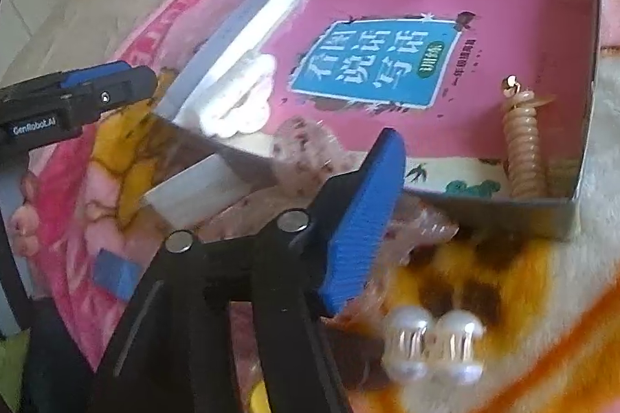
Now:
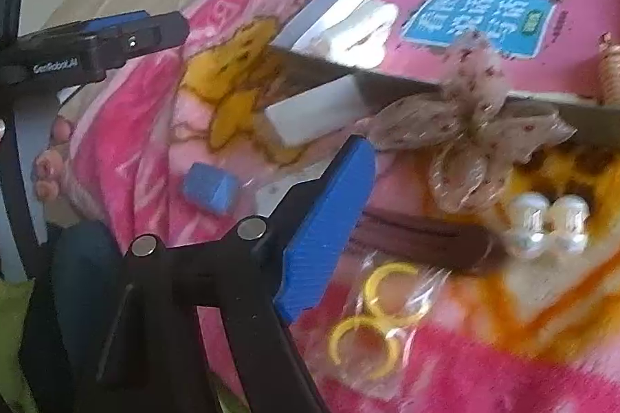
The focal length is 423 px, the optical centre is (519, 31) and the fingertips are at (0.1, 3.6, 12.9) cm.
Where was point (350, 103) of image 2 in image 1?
[230, 181]
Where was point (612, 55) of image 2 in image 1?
[519, 105]
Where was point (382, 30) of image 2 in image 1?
[263, 84]
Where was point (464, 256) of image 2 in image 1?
[349, 370]
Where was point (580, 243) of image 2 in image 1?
[473, 374]
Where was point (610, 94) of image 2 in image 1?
[515, 162]
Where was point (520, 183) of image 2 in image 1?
[408, 284]
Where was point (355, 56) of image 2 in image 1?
[233, 122]
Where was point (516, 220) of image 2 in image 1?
[392, 344]
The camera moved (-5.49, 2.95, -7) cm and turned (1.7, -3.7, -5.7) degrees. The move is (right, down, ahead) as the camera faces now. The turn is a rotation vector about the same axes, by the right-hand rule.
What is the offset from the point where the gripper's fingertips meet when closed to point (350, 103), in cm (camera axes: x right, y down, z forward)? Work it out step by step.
In image 1: (230, 181)
Lens distortion: too large to triangulate
Estimated depth ≈ 27.7 cm
Right of the camera ≈ -11.8 cm
Down from the camera ≈ 5.0 cm
From the fingertips = (right, down, depth) - fingertips = (-11.8, 5.0, 27.7) - (0.1, 3.6, 12.9) = (-11.9, 1.4, 14.8) cm
Between the fingers? no
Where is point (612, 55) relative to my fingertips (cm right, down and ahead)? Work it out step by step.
In image 1: (519, 105)
Lens distortion: small
Corrected for the turn = (519, 105) rotated by (-1.7, 3.7, 5.7) degrees = (538, 119)
Parallax in x = 538 - 612 = -74 px
Pixels from centre = 538 - 519 = 19 px
Depth = (focal length * move right - pixels from centre * move ahead) / parallax = (423 * (-5.49) - 19 * (-7)) / (-74) = (-2322.27 - (-133)) / (-74) = -2189.27 / (-74) = 29.6 cm
Right of the camera = (x - centre x) * depth / focal length = (612 - 519) * 29.6 / 423 = 6.5 cm
Down from the camera = (y - centre y) * depth / focal length = (55 - 31) * 29.6 / 423 = 1.7 cm
From the fingertips = (right, down, depth) - fingertips = (6.5, 1.7, 29.6) - (0.1, 3.6, 12.9) = (6.4, -1.9, 16.7) cm
Between the fingers? no
